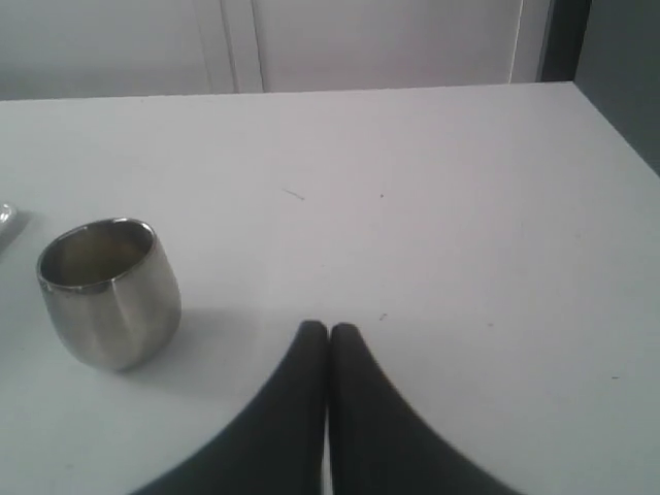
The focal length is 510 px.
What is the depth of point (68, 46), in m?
1.169
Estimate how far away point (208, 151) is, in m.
0.591
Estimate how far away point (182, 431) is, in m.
0.295
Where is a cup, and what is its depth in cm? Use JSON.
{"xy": [109, 291], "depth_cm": 28.7}
